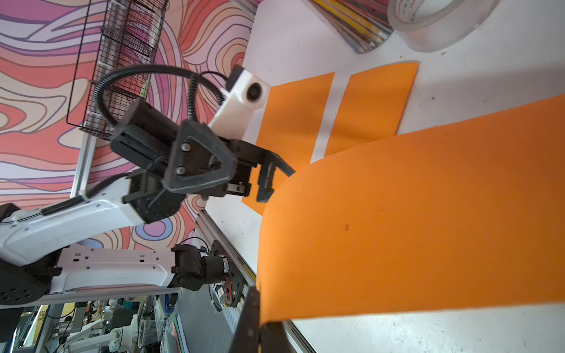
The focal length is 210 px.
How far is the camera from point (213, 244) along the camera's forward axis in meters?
0.637

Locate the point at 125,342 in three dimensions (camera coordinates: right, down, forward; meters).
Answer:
(-0.814, 0.802, 1.028)

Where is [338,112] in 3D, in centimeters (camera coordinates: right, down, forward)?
(9.7, -10.4, 37.9)

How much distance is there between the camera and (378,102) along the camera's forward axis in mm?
327

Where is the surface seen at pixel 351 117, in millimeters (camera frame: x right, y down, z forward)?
(111, -90, 358)

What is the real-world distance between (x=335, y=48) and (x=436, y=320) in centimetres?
41.7

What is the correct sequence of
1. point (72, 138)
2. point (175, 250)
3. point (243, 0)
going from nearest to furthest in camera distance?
point (175, 250)
point (72, 138)
point (243, 0)

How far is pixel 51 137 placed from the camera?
0.520 m

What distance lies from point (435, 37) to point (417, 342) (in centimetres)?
32.1

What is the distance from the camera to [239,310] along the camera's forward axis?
0.479 metres

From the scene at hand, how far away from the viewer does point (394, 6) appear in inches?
11.18

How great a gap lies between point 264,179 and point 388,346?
23.7 cm

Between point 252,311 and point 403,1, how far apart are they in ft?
1.232

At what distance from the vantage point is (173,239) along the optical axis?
0.773 meters

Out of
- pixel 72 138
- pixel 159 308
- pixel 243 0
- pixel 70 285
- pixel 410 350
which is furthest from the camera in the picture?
pixel 159 308

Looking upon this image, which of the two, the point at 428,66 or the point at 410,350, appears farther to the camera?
the point at 428,66

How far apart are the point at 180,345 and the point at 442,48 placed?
952 millimetres

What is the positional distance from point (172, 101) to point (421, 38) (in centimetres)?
68.8

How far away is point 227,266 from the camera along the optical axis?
0.544 m

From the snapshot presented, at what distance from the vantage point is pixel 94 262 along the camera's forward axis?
0.356 metres

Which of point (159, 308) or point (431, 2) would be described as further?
point (159, 308)

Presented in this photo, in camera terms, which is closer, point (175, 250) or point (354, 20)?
point (354, 20)

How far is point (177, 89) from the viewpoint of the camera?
2.262 feet
